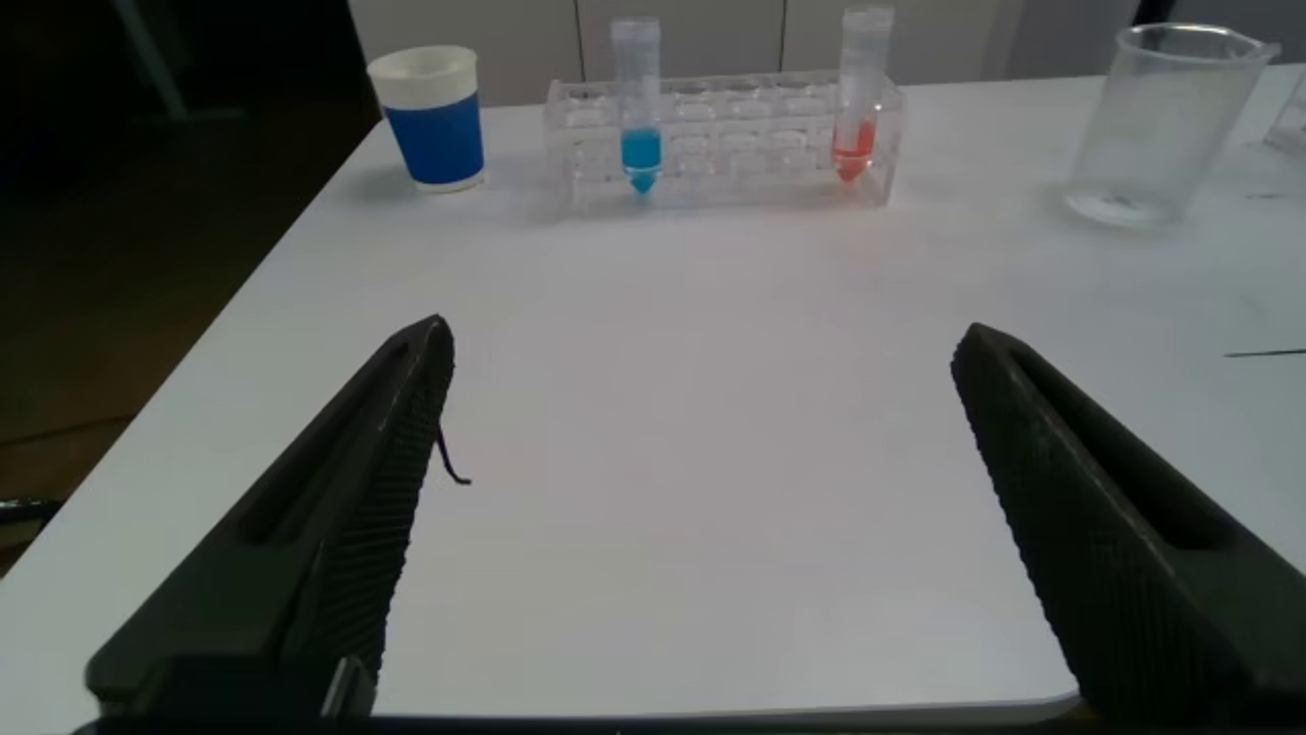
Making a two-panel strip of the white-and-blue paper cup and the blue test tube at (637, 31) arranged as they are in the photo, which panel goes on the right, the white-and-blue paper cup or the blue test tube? the blue test tube
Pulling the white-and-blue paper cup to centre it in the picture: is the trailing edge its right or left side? left
